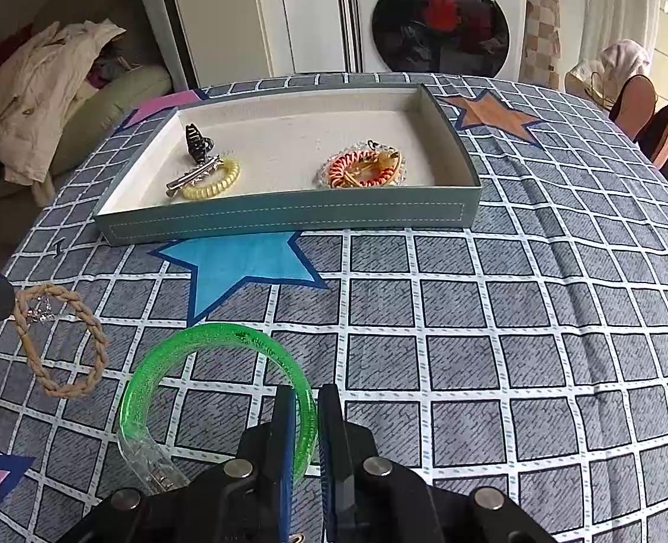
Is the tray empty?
No, the tray has a few pieces of jewellery or hair accessories in it.
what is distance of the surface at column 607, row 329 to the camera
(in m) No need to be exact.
Roughly 0.18 meters.
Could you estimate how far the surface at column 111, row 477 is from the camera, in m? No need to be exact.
Roughly 0.14 meters.
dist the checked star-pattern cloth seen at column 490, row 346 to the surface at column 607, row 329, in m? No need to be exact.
Roughly 0.09 meters.
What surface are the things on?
They are on a table covered with a grey checked cloth with star shapes.
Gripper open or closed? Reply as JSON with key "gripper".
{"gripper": "closed"}
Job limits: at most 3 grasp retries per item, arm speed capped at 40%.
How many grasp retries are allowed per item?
At most 3 grasp retries are allowed per item.
